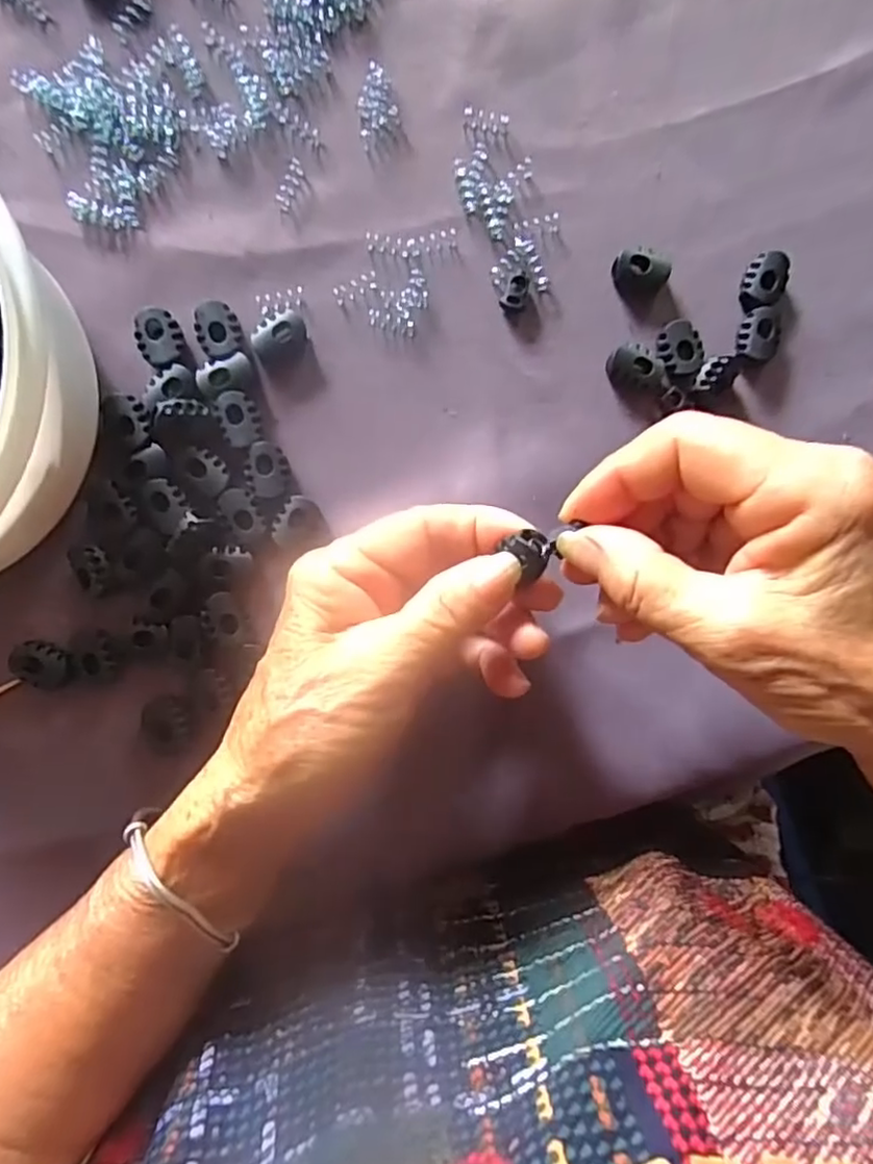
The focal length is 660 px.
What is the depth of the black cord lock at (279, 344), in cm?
25.7
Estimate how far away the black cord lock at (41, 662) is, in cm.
25.3
